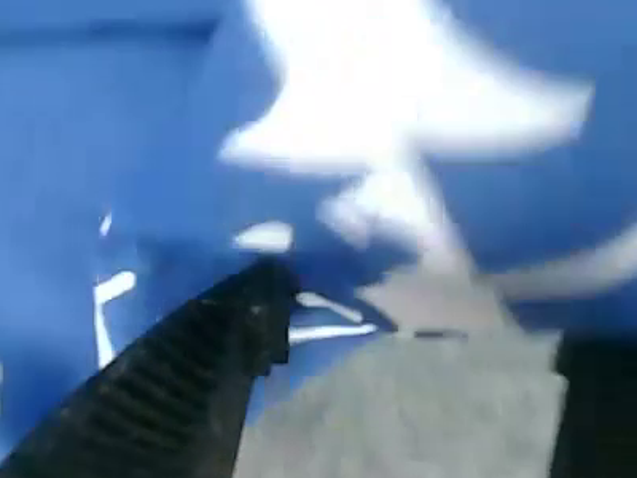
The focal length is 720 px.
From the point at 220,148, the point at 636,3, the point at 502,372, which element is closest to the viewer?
the point at 636,3

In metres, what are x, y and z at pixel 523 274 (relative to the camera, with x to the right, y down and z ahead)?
(0.038, 0.007, 0.133)

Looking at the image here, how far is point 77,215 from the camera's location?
5.33 inches

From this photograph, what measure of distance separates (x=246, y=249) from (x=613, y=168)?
0.07 metres

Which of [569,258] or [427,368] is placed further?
[427,368]

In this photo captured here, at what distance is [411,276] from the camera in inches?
5.38

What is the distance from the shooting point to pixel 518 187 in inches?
4.84

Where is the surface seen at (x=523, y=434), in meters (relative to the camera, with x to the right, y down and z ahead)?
(0.045, 0.043, 0.161)

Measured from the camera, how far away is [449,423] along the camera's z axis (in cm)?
16.1

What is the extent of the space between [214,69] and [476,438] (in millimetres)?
100

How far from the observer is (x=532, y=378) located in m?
0.15

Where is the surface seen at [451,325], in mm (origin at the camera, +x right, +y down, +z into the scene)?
(26, 17, 143)

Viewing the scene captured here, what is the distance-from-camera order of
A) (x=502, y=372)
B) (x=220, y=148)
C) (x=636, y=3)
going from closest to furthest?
(x=636, y=3), (x=220, y=148), (x=502, y=372)

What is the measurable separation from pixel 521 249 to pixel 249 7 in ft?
0.21

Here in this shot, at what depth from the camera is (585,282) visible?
133mm

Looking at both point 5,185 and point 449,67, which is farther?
point 5,185

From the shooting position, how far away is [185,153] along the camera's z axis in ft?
0.41

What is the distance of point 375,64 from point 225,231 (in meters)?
0.04

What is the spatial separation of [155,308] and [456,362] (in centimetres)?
6.2

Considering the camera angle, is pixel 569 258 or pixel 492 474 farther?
pixel 492 474

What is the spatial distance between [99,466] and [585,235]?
8.7 centimetres

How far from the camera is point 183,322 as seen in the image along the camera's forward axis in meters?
0.11

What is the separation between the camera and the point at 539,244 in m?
0.13
